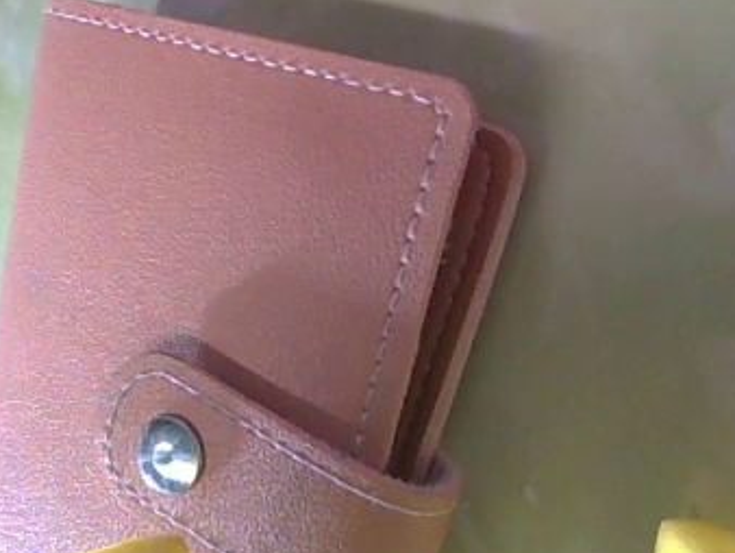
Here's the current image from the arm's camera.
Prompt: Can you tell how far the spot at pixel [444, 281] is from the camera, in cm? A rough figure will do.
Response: About 10 centimetres from the camera.

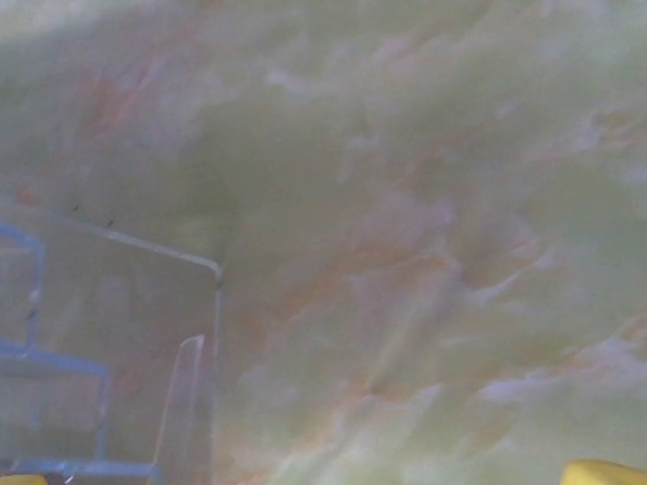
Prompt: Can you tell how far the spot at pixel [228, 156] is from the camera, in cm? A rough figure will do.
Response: About 18 centimetres from the camera.

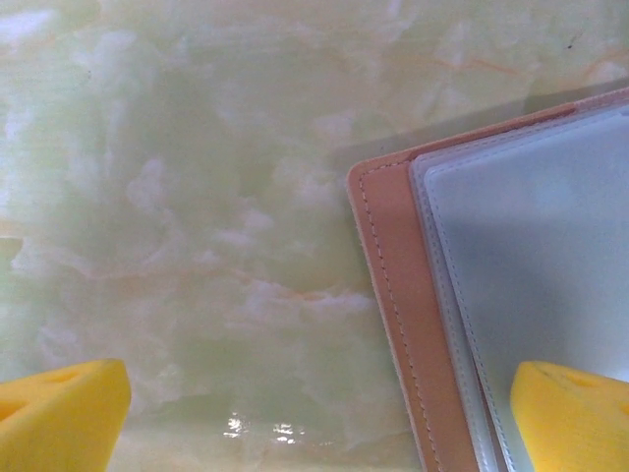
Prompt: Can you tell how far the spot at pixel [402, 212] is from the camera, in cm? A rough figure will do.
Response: About 10 centimetres from the camera.

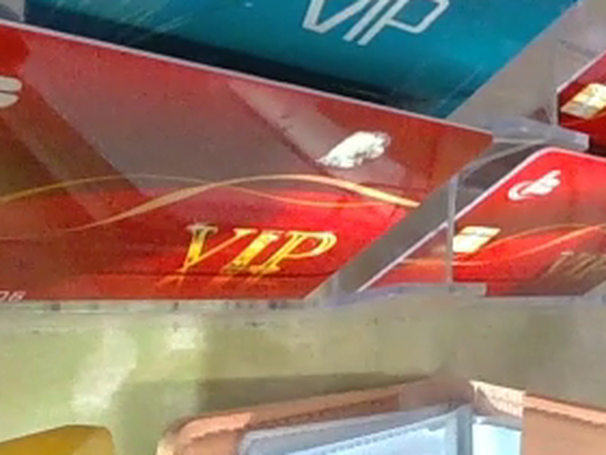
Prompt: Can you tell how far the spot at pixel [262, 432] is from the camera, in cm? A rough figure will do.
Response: About 16 centimetres from the camera.

